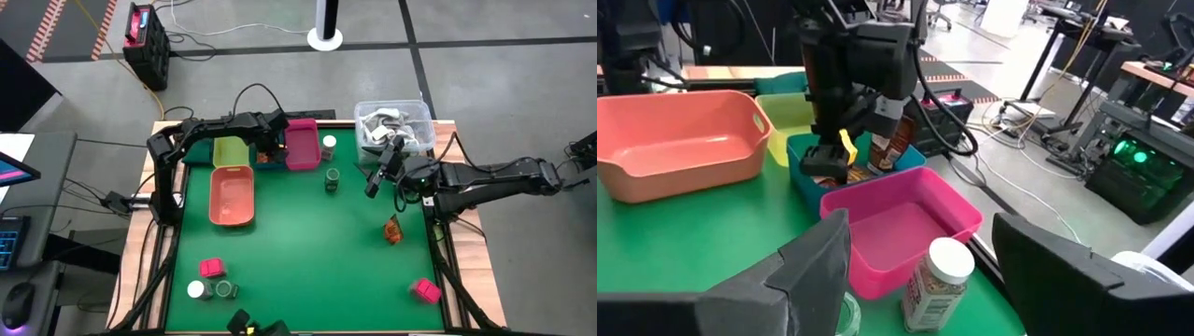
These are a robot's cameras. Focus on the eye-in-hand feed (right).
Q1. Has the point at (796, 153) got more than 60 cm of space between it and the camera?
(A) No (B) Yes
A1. A

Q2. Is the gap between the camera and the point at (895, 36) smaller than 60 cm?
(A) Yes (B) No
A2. A

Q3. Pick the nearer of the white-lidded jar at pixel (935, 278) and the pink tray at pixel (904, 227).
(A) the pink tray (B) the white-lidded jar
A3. B

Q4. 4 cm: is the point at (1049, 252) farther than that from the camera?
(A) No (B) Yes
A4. B

